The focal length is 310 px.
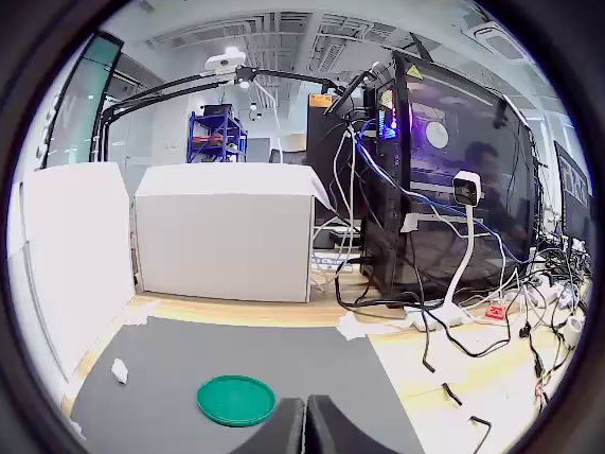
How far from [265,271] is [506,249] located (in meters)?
0.534

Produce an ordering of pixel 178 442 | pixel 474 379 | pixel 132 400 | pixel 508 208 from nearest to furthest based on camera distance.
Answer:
pixel 178 442, pixel 132 400, pixel 474 379, pixel 508 208

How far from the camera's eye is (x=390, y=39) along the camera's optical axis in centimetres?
275.2

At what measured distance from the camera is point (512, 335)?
336 mm

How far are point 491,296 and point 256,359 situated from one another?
49.2 centimetres

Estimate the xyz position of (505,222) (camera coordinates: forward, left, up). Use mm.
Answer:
(505, -457, 18)

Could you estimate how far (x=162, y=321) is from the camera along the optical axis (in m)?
0.415

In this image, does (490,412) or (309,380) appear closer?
(490,412)

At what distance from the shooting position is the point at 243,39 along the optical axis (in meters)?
3.261

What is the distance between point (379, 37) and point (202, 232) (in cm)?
354.6

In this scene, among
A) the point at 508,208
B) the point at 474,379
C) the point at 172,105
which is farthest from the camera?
the point at 172,105

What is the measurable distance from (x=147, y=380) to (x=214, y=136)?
4.674 meters

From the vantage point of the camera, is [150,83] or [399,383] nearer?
[399,383]

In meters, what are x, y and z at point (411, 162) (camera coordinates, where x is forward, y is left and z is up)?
(0.467, -0.184, 0.110)

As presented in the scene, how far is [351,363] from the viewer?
0.346m

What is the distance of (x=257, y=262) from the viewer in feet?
1.677

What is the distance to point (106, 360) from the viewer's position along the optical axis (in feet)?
0.875

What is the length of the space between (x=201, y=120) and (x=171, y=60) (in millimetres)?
1422

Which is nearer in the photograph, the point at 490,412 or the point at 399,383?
the point at 490,412

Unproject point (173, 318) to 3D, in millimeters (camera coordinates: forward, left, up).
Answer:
(430, 213, -148)

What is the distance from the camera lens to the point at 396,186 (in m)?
0.479

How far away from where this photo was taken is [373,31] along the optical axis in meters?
2.632

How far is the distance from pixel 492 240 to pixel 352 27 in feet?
10.461
